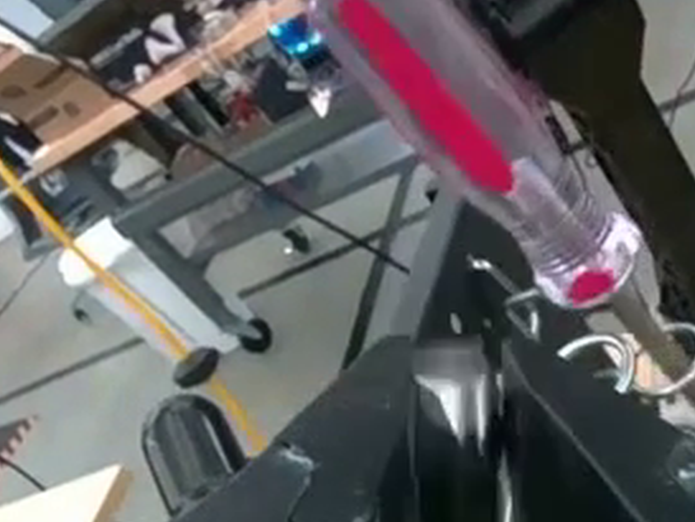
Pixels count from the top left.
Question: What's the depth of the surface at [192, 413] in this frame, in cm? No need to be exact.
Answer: 55 cm

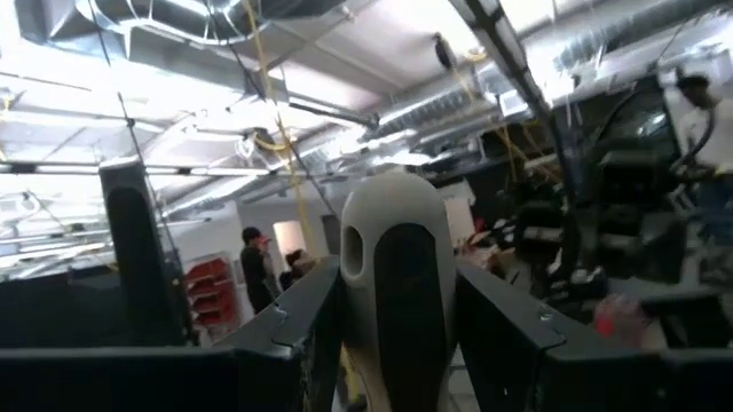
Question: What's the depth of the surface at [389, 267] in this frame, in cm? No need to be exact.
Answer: 9 cm

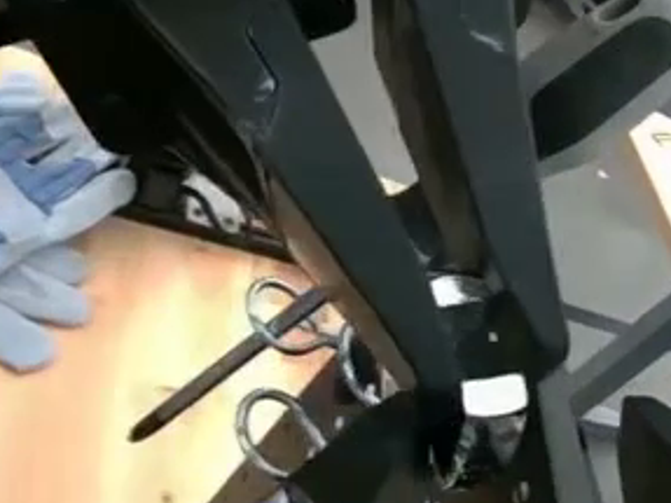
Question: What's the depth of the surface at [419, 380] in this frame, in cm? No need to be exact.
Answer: 10 cm

